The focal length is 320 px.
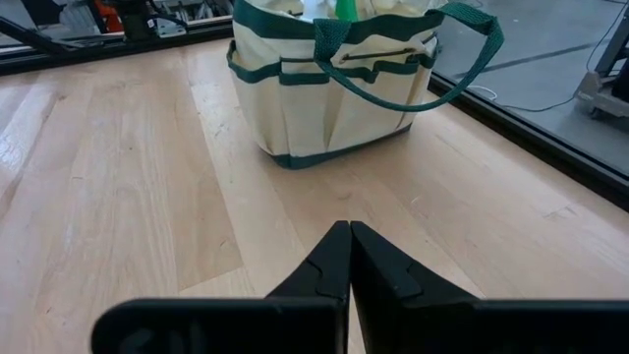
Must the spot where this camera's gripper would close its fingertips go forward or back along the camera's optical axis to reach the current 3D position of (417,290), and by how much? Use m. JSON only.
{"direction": "back", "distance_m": 0.050}

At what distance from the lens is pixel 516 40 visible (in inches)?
118.44

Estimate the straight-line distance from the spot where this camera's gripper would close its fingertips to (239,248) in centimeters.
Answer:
15.9

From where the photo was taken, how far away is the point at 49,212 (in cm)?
28.6

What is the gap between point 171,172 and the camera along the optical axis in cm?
32.3

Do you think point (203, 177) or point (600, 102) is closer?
point (203, 177)

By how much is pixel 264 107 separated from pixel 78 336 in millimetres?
205

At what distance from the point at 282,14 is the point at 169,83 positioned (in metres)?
0.346

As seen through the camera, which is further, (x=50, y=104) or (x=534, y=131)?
(x=50, y=104)

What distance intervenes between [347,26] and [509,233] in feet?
0.651

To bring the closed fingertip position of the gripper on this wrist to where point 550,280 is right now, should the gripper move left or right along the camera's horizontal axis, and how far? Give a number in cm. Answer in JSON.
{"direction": "right", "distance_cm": 15.0}

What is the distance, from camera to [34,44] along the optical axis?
0.545 meters

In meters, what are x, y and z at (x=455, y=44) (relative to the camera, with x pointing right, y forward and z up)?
(1.350, 3.041, 1.293)

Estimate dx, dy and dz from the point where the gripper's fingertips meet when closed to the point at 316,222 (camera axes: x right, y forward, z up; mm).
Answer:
(-9, 155, -18)

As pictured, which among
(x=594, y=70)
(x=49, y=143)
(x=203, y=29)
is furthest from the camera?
(x=594, y=70)

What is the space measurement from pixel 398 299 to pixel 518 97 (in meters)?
2.581

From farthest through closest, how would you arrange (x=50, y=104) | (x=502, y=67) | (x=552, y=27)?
(x=552, y=27) → (x=502, y=67) → (x=50, y=104)

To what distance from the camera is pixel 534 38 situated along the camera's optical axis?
3022mm

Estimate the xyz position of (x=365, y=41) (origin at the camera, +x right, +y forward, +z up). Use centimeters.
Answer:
(3.6, 23.3, 10.1)

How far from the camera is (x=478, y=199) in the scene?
10.92 inches

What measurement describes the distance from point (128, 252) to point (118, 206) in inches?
2.42

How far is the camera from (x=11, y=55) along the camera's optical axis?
0.564 meters

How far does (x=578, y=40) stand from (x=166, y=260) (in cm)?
391.8

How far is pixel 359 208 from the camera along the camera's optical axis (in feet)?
0.899

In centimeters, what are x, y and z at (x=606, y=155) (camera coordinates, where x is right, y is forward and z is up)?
(151.3, 163.2, 12.0)

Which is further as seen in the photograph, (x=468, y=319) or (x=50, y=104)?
(x=50, y=104)

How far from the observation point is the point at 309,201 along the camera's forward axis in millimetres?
284
